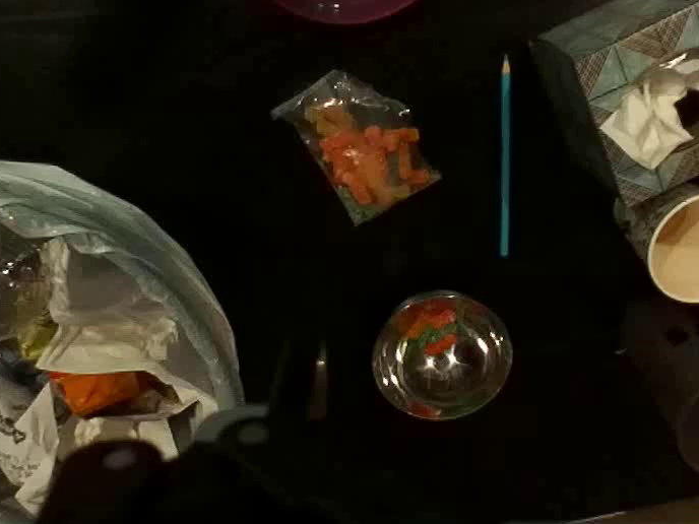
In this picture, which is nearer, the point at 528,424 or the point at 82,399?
the point at 82,399

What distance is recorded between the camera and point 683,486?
0.768 meters

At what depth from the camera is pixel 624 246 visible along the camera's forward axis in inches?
26.27

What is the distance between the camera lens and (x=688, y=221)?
23.05 inches

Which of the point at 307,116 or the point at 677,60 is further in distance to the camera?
the point at 307,116

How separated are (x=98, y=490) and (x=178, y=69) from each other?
0.543m

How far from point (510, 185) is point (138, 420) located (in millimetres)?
362

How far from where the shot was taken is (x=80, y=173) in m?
0.629

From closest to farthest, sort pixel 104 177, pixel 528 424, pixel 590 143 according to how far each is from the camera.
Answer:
pixel 590 143 → pixel 104 177 → pixel 528 424

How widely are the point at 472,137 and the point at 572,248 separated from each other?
13.9cm

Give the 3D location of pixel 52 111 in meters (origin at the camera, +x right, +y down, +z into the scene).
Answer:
(-0.237, -0.120, 0.611)

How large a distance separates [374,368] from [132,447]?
1.777ft

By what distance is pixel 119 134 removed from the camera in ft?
2.032

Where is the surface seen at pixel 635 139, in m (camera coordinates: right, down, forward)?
(0.193, -0.083, 0.499)

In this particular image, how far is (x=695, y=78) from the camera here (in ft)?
1.619

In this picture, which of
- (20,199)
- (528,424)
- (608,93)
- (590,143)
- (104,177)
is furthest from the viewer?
(528,424)

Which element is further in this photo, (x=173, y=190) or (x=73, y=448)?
(x=173, y=190)

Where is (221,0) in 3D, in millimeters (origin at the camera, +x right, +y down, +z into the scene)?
(-97, -201, 585)

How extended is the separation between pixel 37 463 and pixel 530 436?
1.546ft

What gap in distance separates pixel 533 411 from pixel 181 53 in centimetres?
46.3

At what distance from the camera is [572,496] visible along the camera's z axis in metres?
0.768

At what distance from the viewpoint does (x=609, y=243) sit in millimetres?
665

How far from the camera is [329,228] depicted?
65.3cm
